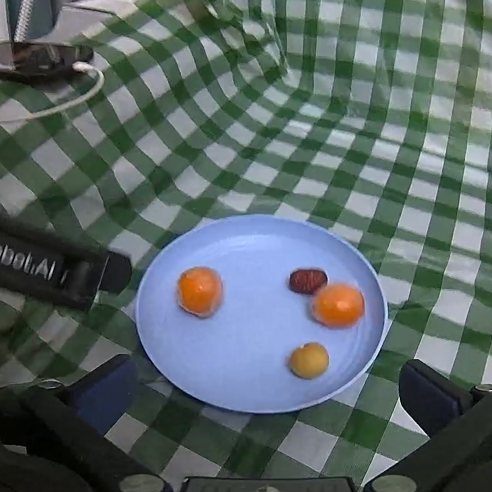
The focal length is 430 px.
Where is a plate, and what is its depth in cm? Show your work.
Location: (181, 369)
Edge pixels: (134, 314), (388, 314)
Apparent span = 388 − 134 = 254 px
Actual span ≈ 19.7 cm
Depth = focal length × actual span ÷ apparent span = 430 × 19.7 ÷ 254 = 33.4 cm
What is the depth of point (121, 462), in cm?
6.2
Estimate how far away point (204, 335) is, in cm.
33.0
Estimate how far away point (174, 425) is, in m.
0.28
